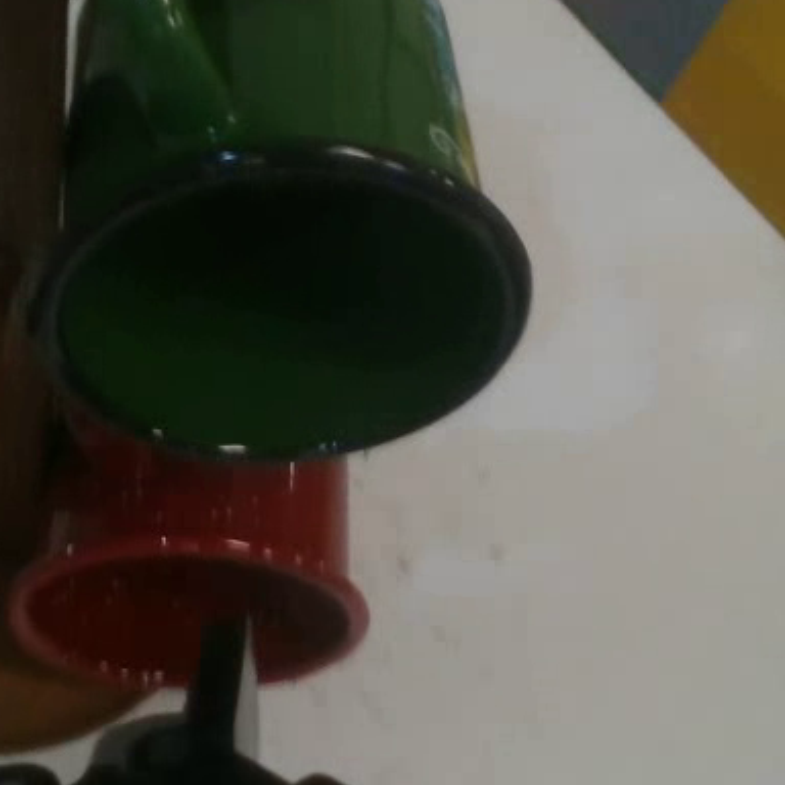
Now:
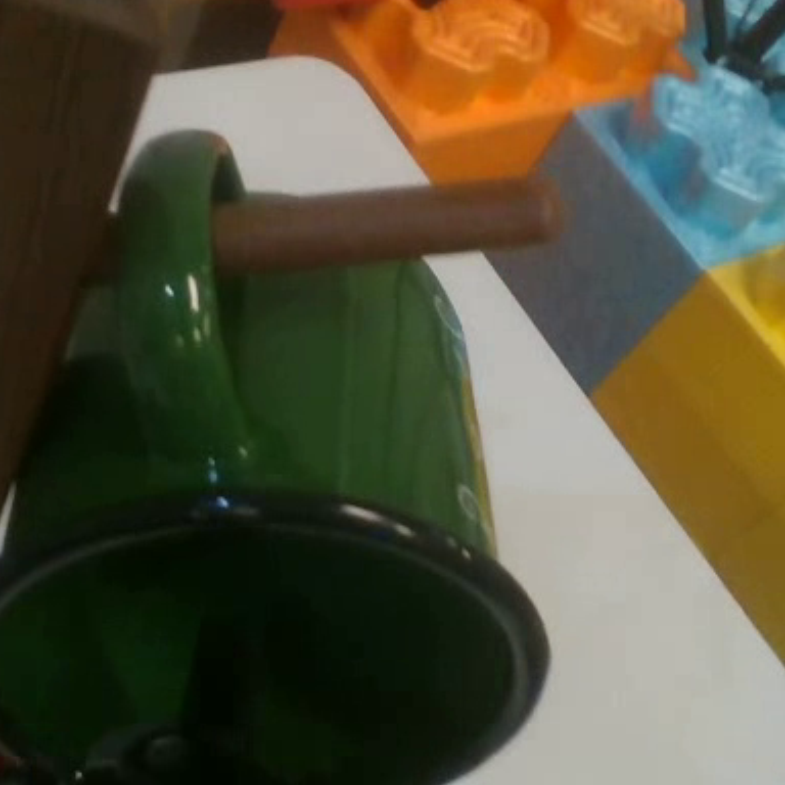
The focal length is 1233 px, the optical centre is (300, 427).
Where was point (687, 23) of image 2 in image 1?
out of view
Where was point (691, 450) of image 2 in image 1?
[772, 134]
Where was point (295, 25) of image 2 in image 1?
out of view
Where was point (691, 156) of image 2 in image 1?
out of view
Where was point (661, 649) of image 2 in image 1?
[730, 317]
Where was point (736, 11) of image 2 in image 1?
out of view
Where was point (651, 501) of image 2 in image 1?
[711, 179]
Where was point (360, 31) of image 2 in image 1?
out of view
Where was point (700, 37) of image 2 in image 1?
out of view
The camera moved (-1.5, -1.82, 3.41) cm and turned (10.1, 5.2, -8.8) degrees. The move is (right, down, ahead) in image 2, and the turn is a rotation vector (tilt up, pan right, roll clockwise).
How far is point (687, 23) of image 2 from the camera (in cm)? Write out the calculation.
In image 1: out of view, so can't triangulate
Estimated depth ≈ 99.8 cm
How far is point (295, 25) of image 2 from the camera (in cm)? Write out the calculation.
In image 1: out of view, so can't triangulate
Estimated depth ≈ 86.6 cm
